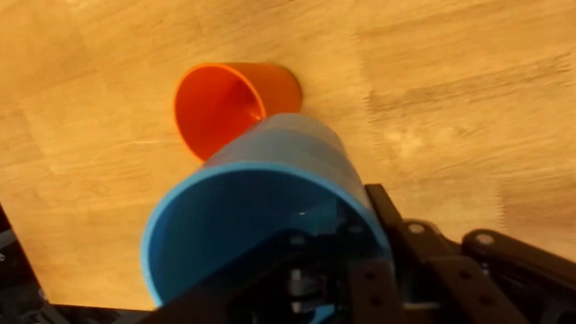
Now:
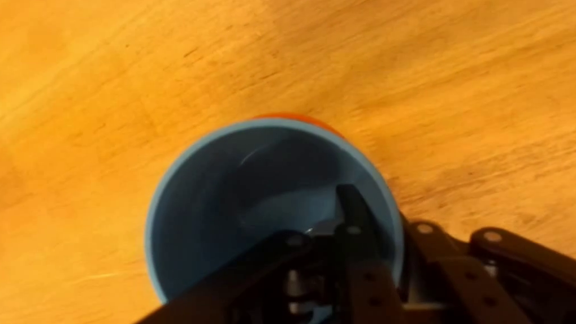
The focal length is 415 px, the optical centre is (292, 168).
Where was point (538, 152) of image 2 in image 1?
[475, 83]
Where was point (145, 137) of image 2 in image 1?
[193, 35]
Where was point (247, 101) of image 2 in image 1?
[275, 17]
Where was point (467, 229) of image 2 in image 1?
[418, 134]
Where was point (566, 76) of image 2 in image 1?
[502, 30]
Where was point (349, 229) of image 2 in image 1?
on the gripper
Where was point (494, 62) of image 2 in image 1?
[456, 13]
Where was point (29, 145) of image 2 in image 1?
[98, 29]
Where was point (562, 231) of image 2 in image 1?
[481, 142]
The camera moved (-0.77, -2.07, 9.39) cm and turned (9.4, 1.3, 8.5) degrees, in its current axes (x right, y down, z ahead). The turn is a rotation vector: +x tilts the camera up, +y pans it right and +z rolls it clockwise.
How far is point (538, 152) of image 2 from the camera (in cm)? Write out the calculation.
Same point in image 1: (475, 83)
Lens distortion: small
Without the rotation = (475, 83) rotated by (-9.4, -1.3, -8.5) degrees = (450, 128)
Disparity in x = 450 - 538 = -88 px
Pixels from centre = 450 - 292 = 158 px
Depth = (focal length * move right - pixels from centre * move ahead) / disparity = (415 * (-0.77) - 158 * 9.39) / (-88) = (-319.55 - 1483.62) / (-88) = -1803.17 / (-88) = 20.5 cm
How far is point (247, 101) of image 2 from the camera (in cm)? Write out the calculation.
Same point in image 1: (275, 17)
Lens distortion: small
Without the rotation = (275, 17) rotated by (-9.4, -1.3, -8.5) degrees = (250, 95)
Disparity in y = 95 - 101 = -6 px, too small to triangulate
Estimated depth ~ 25.3 cm
